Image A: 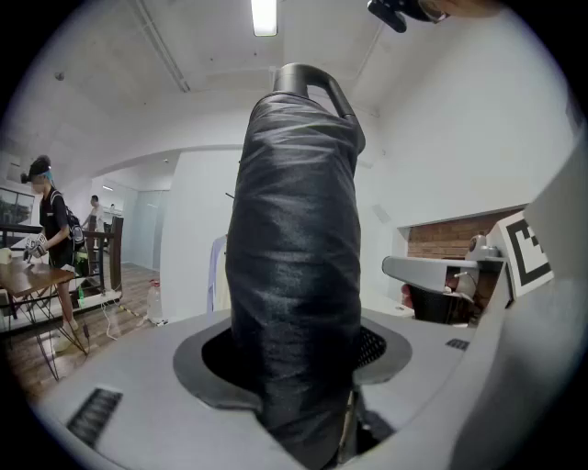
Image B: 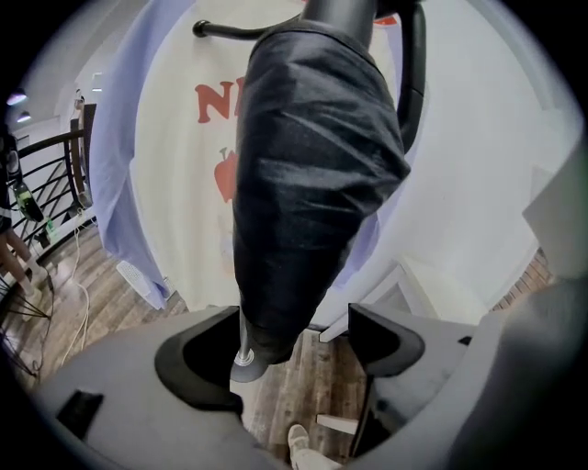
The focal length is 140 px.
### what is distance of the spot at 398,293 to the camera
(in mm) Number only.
406

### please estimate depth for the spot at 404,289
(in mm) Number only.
370

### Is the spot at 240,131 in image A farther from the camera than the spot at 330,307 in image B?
yes

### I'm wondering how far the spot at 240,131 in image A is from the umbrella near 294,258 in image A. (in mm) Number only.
1896

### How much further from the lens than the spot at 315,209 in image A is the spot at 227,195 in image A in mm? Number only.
1268

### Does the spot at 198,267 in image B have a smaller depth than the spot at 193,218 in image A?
yes

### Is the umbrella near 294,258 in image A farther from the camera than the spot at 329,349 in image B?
no

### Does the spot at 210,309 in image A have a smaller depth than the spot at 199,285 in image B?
no

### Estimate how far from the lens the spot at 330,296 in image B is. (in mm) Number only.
589

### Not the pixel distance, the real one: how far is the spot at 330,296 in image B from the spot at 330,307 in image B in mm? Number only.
88

